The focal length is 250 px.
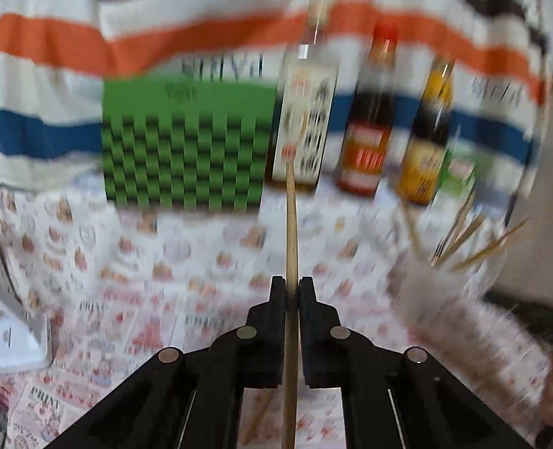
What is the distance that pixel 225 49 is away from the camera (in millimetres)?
287

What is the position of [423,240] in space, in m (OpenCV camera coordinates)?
(0.231, 0.027, 0.346)

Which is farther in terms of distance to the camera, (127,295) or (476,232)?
(476,232)

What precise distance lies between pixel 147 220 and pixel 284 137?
0.187m

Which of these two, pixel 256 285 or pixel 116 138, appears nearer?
pixel 116 138

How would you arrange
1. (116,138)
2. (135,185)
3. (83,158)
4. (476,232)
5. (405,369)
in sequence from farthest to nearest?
(476,232), (83,158), (135,185), (116,138), (405,369)

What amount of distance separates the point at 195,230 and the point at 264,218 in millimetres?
82

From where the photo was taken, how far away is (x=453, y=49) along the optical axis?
0.252 meters

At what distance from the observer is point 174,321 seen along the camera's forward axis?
0.917 feet

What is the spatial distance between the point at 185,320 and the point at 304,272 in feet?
0.564

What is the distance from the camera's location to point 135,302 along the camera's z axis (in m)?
0.289

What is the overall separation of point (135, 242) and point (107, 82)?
189 millimetres

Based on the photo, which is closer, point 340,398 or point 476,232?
point 340,398

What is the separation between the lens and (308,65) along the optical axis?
240 millimetres

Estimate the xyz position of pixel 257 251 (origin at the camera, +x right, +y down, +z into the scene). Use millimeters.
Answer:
(-23, 34, 311)

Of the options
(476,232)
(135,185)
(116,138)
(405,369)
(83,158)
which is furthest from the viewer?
(476,232)

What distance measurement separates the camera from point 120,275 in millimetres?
294

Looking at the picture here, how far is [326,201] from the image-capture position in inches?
12.23

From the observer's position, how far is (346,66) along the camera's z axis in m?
0.272

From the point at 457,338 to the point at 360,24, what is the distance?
1.558 ft

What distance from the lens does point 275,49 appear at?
0.983 feet

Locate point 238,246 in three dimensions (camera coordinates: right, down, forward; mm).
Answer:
(-46, 27, 303)

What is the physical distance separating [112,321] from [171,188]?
0.189 m
